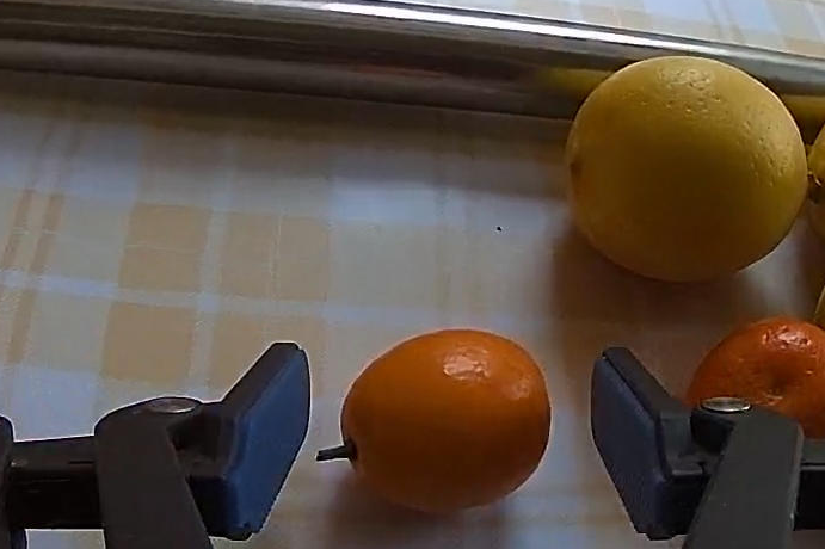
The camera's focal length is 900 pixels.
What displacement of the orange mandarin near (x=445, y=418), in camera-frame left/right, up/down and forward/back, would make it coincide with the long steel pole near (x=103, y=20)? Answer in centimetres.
Left by 9.0 cm, up by 7.9 cm, forward by 7.6 cm.

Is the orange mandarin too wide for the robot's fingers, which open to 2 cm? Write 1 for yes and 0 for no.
1

